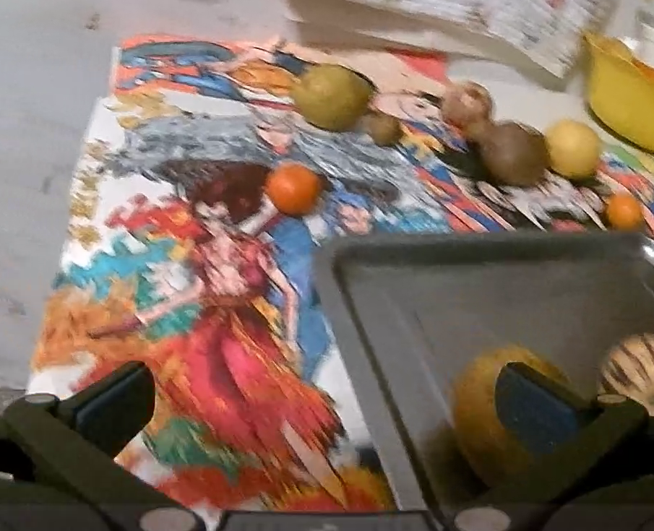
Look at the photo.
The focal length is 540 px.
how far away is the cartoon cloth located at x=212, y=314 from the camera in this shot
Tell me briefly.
26.4 cm or so.
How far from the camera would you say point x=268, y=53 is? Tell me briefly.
About 54.7 cm from the camera.
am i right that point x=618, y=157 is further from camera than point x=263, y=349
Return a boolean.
True
